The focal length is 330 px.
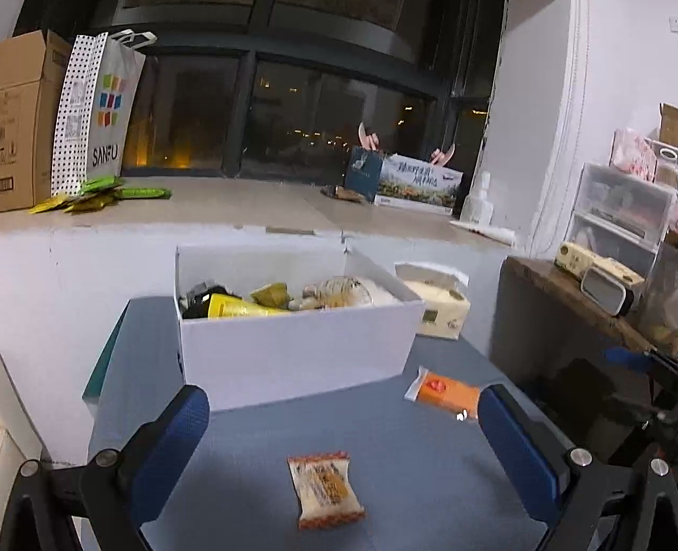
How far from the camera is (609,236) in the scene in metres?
0.718

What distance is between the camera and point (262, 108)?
949mm

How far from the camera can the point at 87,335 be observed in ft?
1.580

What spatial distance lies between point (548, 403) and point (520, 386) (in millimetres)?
218

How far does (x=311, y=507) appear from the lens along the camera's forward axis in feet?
0.727

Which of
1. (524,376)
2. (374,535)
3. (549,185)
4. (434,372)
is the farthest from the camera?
(524,376)

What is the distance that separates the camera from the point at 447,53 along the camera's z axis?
101.6cm

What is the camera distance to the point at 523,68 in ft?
2.445

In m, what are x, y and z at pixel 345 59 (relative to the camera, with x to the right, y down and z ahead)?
(0.017, -0.725, 0.923)

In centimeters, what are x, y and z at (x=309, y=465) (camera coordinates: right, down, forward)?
(-2.9, 17.6, 26.7)

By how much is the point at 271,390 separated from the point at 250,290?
20.3 centimetres

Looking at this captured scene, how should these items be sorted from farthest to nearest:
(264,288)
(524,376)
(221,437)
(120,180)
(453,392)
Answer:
(524,376) → (120,180) → (264,288) → (453,392) → (221,437)

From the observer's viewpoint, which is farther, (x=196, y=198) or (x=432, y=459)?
(x=196, y=198)

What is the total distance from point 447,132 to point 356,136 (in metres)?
0.363

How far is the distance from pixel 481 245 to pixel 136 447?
0.817 m

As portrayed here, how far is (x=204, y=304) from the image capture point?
396 mm

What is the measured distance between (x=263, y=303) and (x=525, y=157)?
0.822m

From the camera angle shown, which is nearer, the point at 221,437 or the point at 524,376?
the point at 221,437

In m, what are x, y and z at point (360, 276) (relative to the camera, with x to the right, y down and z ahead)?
(0.034, 0.001, 0.531)

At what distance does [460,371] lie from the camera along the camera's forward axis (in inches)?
18.70

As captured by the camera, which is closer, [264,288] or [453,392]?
[453,392]

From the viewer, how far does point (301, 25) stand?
848 millimetres

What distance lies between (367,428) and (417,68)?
1185mm
